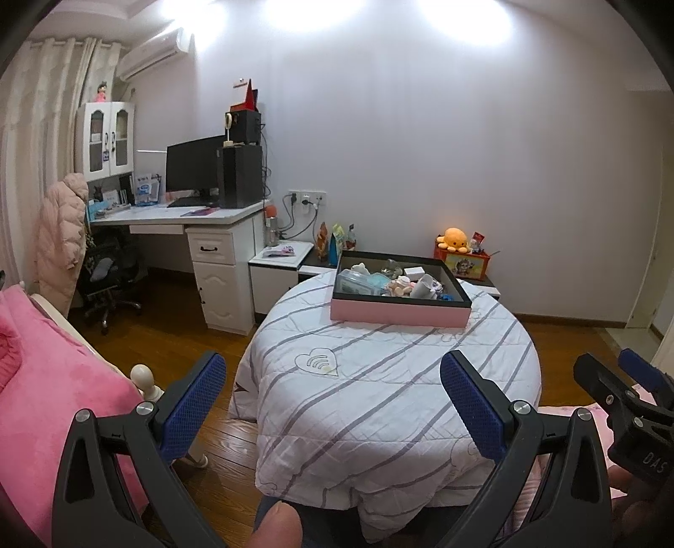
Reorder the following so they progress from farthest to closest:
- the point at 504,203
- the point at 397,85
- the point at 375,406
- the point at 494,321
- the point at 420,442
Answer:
1. the point at 504,203
2. the point at 397,85
3. the point at 494,321
4. the point at 375,406
5. the point at 420,442

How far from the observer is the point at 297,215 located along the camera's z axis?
1687mm

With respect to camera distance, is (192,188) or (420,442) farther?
(192,188)

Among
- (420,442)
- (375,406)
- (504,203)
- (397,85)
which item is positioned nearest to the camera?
(420,442)

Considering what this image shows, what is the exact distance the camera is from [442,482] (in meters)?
0.244

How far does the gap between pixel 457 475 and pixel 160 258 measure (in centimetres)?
265.5

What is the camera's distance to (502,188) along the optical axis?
136.4cm

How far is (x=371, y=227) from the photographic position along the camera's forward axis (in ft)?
5.408

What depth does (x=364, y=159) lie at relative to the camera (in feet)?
4.847

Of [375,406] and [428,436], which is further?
[375,406]

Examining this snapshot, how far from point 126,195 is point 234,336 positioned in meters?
1.792

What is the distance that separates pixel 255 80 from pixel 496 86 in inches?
63.63

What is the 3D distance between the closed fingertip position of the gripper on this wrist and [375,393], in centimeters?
25.0

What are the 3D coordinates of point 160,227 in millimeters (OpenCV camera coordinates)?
(-1013, -296, 1284)

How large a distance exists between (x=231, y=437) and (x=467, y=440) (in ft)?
3.240

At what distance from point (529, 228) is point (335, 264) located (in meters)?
1.402

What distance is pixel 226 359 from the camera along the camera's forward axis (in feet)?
4.340

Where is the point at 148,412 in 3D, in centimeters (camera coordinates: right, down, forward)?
(-5.9, 4.3, 6.0)

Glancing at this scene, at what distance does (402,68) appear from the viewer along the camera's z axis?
1177 millimetres

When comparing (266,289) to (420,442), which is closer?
(420,442)

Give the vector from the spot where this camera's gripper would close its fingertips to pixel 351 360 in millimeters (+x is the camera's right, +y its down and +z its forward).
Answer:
(33, 97, 268)

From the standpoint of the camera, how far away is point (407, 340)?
446 mm

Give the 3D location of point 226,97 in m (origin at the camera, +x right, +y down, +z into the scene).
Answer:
(-0.738, -1.278, 1.412)

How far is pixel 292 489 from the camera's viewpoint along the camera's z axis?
11.76 inches

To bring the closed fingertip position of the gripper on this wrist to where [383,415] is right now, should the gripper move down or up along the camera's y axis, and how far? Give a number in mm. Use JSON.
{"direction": "down", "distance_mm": 146}

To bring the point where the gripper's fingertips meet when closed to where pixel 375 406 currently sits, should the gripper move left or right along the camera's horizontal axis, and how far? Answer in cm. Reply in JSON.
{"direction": "right", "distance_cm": 6.1}

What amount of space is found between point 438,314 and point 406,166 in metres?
1.258
